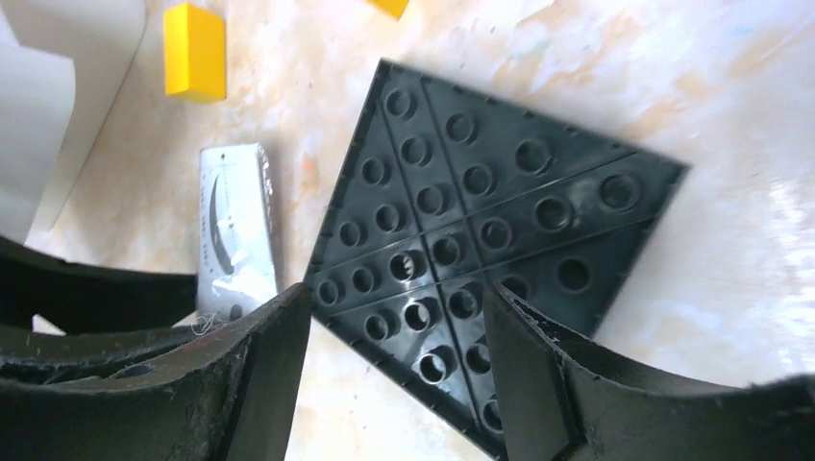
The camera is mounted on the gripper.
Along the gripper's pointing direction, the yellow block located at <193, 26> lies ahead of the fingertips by 7 inches.
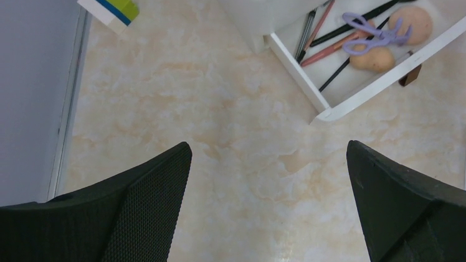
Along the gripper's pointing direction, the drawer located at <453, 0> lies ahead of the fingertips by 10 inches.
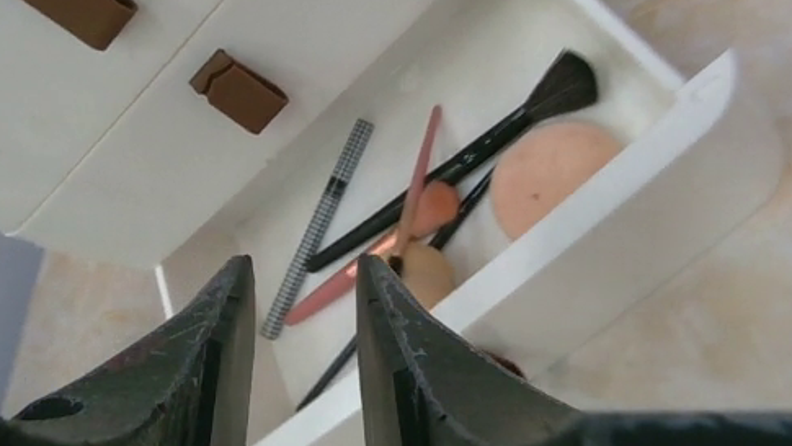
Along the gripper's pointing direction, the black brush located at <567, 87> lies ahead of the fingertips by 5 inches.
